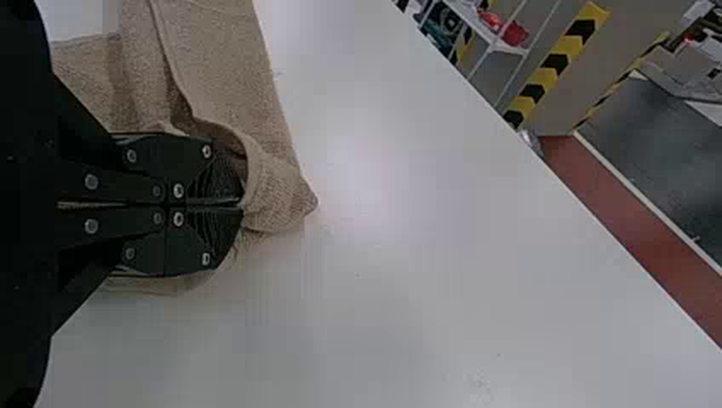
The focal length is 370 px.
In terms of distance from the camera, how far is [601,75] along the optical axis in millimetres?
2228

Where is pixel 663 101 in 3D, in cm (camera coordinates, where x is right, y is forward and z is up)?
(376.8, 465.2, 129.0)

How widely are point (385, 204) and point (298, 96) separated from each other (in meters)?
0.144

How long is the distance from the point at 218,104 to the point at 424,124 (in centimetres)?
21.6

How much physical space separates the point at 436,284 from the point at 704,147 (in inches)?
199.62

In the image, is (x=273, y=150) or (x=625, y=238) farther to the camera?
(x=625, y=238)

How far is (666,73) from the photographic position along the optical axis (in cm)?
520.2

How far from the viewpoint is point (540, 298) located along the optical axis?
0.288 meters

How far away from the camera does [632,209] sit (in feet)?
7.559

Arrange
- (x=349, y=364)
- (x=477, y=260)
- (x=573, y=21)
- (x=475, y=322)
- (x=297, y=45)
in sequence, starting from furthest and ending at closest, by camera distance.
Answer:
1. (x=573, y=21)
2. (x=297, y=45)
3. (x=477, y=260)
4. (x=475, y=322)
5. (x=349, y=364)

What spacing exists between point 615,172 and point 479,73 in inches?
48.34

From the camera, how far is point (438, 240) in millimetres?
290

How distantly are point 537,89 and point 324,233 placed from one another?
7.231 feet

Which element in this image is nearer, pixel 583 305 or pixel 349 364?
pixel 349 364

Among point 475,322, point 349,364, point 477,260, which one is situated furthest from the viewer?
point 477,260

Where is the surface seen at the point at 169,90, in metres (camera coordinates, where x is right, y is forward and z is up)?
(-0.141, 0.263, 0.080)

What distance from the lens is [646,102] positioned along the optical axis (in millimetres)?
4255

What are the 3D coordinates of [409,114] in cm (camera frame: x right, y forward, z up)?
(4.7, 40.5, 9.6)

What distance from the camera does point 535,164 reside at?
1.425 ft

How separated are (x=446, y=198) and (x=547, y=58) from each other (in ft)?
6.686

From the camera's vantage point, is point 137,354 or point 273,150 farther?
point 273,150

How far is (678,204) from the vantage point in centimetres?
262.0

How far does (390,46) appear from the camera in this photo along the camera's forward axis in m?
0.515
